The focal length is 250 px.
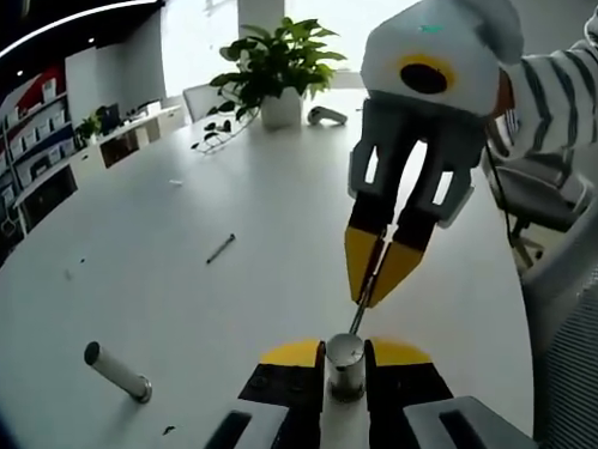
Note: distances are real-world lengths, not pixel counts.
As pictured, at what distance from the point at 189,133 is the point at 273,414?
1.059m

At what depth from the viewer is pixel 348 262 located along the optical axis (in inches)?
6.00

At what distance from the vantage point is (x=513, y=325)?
0.153m

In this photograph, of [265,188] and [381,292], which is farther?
[265,188]

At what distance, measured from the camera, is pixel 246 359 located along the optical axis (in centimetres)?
17.9

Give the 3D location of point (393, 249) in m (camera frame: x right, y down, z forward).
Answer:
(0.054, 0.015, 0.139)

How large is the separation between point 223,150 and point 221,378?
578 mm

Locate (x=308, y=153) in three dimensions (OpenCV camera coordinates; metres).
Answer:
(0.018, -0.150, 0.528)

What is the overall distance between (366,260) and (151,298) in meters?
0.233

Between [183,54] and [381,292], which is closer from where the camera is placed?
[381,292]

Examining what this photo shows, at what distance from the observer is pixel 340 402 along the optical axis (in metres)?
0.142

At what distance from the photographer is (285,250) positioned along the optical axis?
28.2 cm

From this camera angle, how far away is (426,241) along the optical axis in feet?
0.433

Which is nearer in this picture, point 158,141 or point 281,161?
point 281,161

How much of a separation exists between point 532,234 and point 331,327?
66.10 inches

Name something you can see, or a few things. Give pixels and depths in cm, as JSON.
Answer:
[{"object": "potted plant", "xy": [281, 64], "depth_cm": 63.7}, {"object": "pin", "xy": [346, 369], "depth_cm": 11.3}]

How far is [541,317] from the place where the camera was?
0.491 ft

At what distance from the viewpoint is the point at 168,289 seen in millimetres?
250
